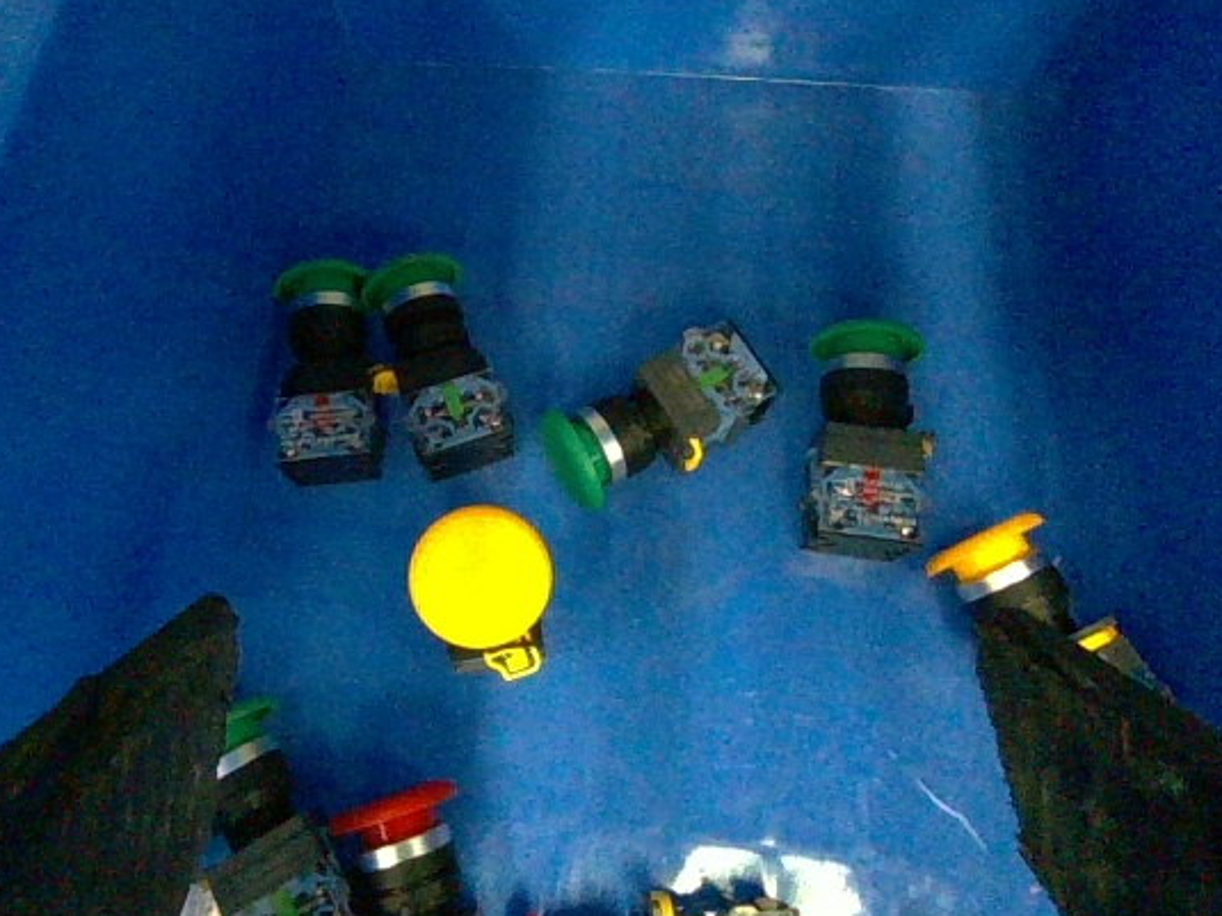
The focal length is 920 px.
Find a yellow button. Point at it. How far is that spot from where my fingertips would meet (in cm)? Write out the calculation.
Where the fingertips would meet: at (595, 616), depth ≈ 10.2 cm
Yellow button: at (480, 576), depth ≈ 24.1 cm
Forward = object depth - fingertip depth = 24.1 - 10.2 = 13.9 cm
Right of the fingertips ≈ -1.8 cm
Down from the fingertips ≈ 1.9 cm
Total distance = sqrt(forward^2 + right^2 + down^2) = sqrt(13.9^2 + (-1.8)^2 + 1.9^2) = 14.1 cm
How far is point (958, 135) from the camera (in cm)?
39.0
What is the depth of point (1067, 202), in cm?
36.2
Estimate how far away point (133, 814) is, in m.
0.079
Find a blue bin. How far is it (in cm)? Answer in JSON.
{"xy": [933, 97], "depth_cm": 39.9}
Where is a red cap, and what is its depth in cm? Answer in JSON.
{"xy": [398, 816], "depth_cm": 25.6}
